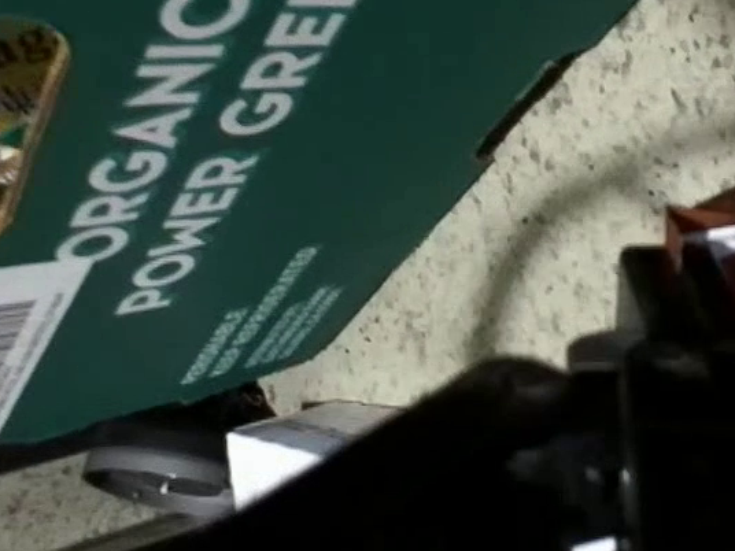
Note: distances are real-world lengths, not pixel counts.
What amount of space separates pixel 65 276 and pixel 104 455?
207 millimetres

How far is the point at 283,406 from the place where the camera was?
53.5cm

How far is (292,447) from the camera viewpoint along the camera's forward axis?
1.352ft

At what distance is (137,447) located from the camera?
490 mm

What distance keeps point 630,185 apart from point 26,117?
183 mm

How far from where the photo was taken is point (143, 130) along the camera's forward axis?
10.20 inches

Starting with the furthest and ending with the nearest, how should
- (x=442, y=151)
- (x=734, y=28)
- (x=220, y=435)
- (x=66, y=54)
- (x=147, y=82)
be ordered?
1. (x=220, y=435)
2. (x=442, y=151)
3. (x=734, y=28)
4. (x=147, y=82)
5. (x=66, y=54)

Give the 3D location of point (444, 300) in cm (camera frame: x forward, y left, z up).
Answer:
(41.0, -3.2, -1.0)

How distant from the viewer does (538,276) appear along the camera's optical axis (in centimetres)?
36.3

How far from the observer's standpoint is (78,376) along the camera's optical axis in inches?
14.98

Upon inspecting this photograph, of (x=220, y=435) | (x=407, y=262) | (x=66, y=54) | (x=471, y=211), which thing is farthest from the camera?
(x=220, y=435)

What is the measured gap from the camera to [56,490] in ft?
2.00

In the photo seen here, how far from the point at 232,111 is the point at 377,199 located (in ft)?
0.32

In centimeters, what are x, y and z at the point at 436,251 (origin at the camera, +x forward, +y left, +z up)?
(41.0, -2.9, 1.0)

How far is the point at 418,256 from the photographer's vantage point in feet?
1.38

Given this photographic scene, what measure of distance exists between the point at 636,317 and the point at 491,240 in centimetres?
23.7

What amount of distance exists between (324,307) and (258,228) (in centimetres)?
10.2

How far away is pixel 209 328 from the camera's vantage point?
394mm

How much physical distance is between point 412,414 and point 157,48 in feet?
0.47

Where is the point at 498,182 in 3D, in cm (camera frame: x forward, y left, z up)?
(37.3, -4.9, 3.5)

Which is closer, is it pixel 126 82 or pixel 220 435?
pixel 126 82

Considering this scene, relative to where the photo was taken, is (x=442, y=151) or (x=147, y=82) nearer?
(x=147, y=82)

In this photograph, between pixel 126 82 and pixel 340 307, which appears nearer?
pixel 126 82
